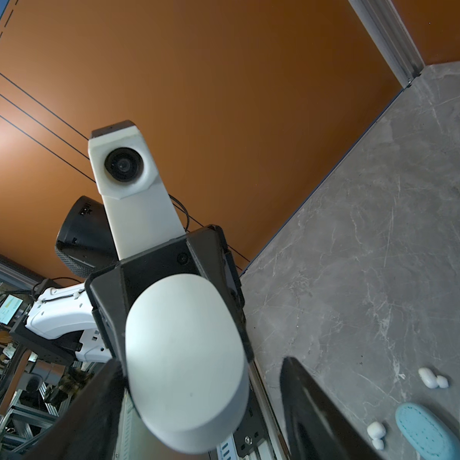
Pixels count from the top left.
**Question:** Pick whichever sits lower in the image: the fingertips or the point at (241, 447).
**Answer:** The point at (241, 447)

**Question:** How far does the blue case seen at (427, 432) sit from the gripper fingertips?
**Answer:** Approximately 347 millimetres

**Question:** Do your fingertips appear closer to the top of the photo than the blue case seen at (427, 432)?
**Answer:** Yes

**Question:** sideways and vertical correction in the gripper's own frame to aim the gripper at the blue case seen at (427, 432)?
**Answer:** Right: 246 millimetres / down: 227 millimetres

